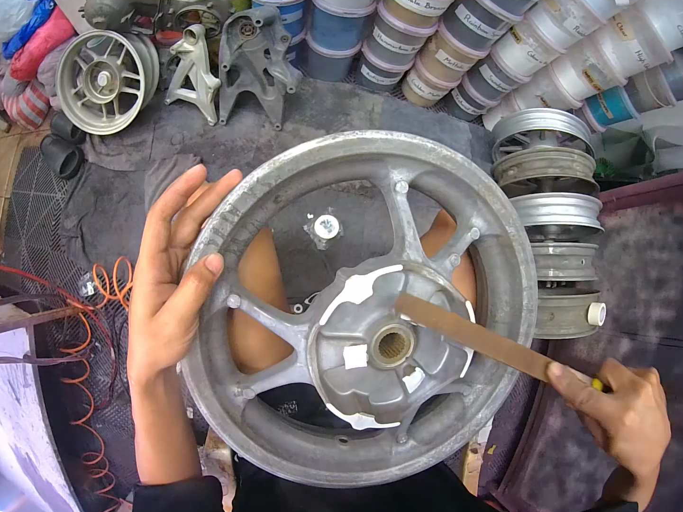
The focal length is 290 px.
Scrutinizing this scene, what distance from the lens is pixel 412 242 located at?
241 mm

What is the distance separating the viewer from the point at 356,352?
0.217 m

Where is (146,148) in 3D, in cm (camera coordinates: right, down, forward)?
(-59.0, -32.6, 69.7)

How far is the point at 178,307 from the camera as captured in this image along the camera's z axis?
0.559ft

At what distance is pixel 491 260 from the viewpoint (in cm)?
29.6

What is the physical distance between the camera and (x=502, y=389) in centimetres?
27.1

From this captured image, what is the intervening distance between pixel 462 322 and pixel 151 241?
230 millimetres

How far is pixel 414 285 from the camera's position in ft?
0.768

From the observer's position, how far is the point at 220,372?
0.234m

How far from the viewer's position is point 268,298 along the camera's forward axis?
34.8cm

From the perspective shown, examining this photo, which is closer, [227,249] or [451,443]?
[227,249]

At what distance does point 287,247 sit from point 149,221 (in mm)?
626

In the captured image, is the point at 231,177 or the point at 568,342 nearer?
the point at 231,177

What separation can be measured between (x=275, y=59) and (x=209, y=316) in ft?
2.092

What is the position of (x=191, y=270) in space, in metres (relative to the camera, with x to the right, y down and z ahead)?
(-0.105, 0.011, 0.184)

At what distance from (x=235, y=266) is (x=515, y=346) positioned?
243 mm

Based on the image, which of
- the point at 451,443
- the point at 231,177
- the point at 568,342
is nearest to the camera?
the point at 231,177

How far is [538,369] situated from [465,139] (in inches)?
35.01

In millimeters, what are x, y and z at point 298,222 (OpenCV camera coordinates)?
(-115, -92, 780)

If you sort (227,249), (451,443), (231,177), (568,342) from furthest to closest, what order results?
(568,342) > (451,443) > (227,249) > (231,177)

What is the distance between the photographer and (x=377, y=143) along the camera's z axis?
8.74 inches

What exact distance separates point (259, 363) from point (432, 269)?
0.215m
